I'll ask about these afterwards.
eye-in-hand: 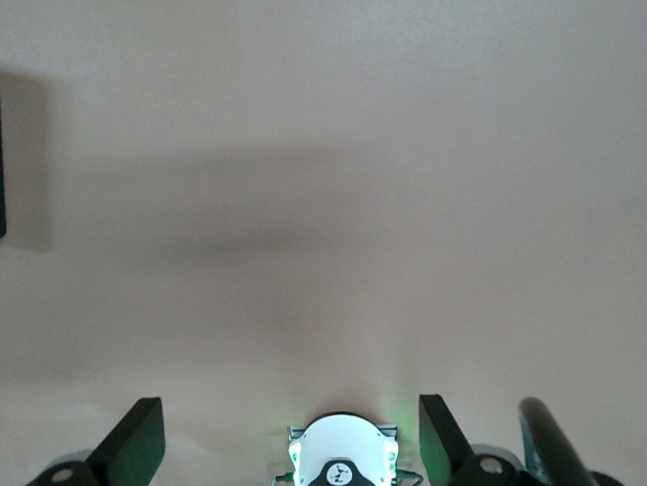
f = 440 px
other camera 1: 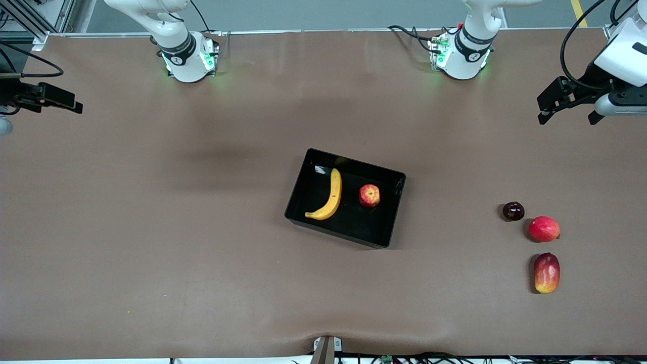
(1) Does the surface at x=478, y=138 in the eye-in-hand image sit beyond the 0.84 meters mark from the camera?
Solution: no
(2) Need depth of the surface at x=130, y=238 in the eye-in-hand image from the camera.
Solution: ~0.640 meters
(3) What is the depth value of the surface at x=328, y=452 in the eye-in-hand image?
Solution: ~0.676 meters
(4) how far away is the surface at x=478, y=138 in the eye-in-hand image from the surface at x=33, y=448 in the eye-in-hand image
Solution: ~0.950 meters
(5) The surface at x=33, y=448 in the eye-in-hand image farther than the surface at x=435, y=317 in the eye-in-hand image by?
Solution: ~0.152 meters
